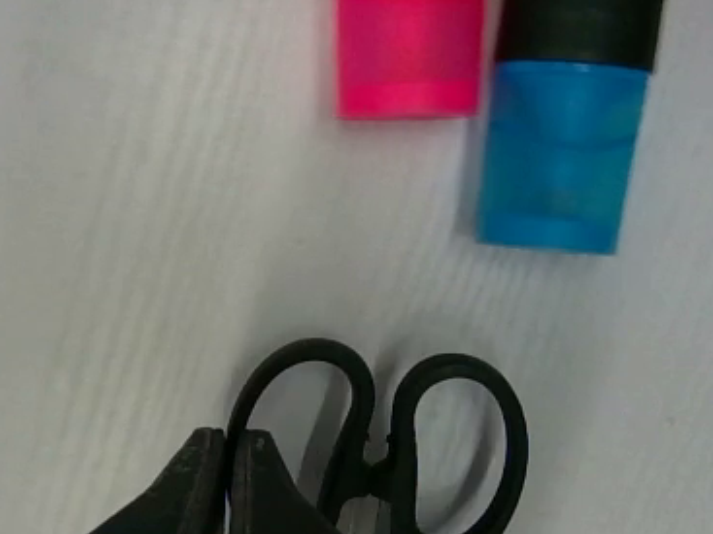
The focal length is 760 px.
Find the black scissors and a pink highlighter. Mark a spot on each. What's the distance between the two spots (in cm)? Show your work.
Black scissors: pixel (377, 470), depth ~ 15.3 cm
Pink highlighter: pixel (410, 14), depth ~ 12.6 cm
Difference across the image ~ 8.0 cm
Depth difference = 15.3 - 12.6 = 2.7 cm
Total distance = sqrt(difference across the image**2 + depth difference**2) = sqrt(8.0**2 + 2.7**2) = 8.4 cm
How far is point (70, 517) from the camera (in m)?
0.170
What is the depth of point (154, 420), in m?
0.163
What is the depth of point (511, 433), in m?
0.150
